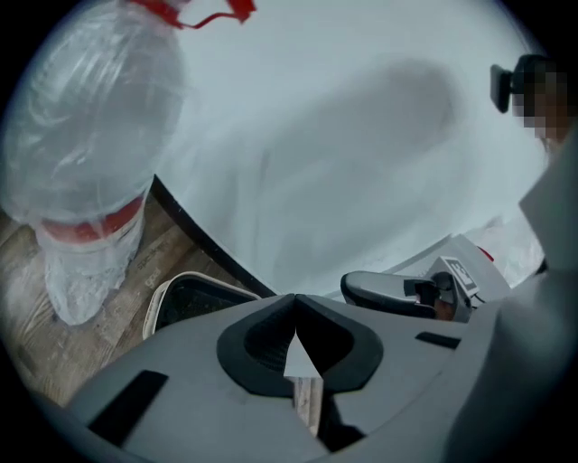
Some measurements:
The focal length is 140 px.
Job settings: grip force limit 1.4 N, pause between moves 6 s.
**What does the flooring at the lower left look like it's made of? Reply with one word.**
Wood

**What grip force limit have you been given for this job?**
My grip force limit is 1.4 N.

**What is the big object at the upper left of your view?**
A clear plastic item with red parts

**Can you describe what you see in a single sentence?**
I see a smooth white surface with a shadow on it, a clear plastic item with red parts on the left, some wood-look flooring, and grey and black equipment along the bottom.

**Is the point at 361,182 located more distant from the camera compared to the container near 195,297? True or false?**
true

